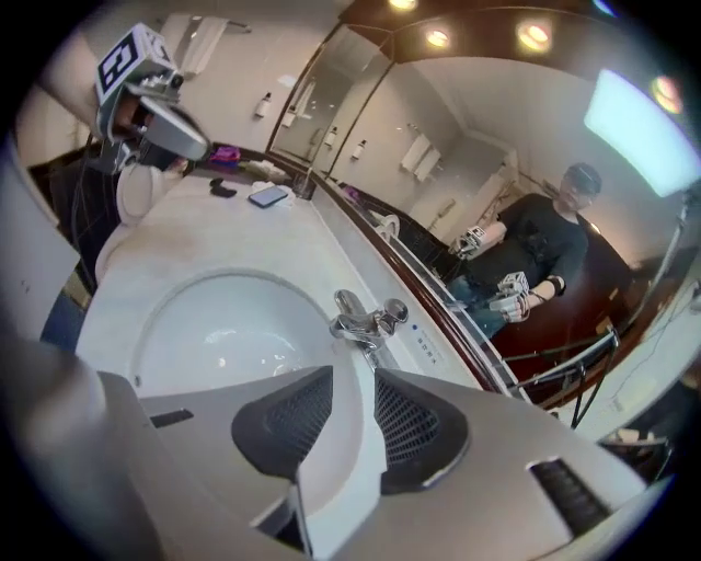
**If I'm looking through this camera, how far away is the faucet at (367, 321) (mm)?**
276 millimeters

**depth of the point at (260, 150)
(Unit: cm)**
79.4 centimeters

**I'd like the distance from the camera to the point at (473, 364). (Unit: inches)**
9.4 inches

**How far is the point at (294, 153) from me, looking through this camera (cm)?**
103.9 centimeters

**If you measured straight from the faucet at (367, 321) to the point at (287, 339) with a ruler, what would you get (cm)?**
14.1 centimeters

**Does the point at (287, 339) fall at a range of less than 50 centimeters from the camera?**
yes

